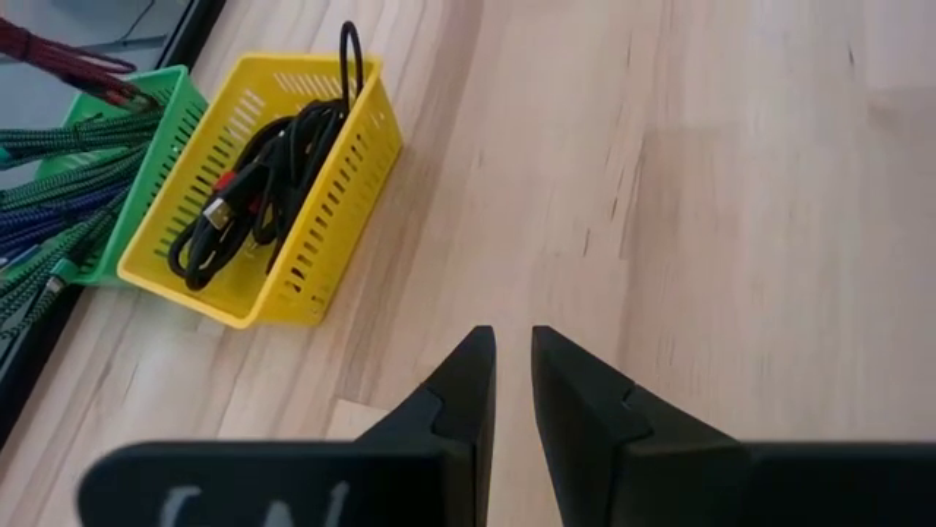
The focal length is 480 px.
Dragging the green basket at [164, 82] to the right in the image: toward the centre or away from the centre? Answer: toward the centre
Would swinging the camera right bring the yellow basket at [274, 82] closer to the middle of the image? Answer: no
